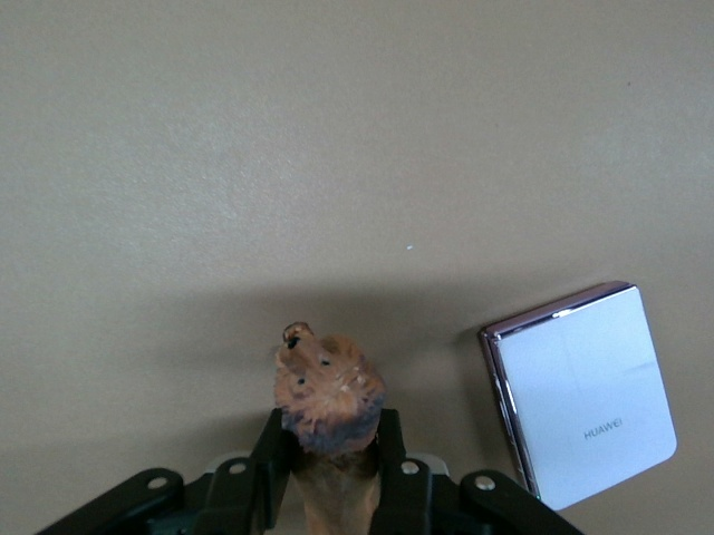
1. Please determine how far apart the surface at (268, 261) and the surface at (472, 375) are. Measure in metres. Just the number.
0.107
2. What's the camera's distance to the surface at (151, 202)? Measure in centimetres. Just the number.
17.7
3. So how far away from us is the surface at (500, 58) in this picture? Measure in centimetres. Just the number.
19.5
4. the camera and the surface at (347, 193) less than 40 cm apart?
yes
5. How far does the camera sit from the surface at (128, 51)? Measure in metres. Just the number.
0.173
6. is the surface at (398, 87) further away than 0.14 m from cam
yes
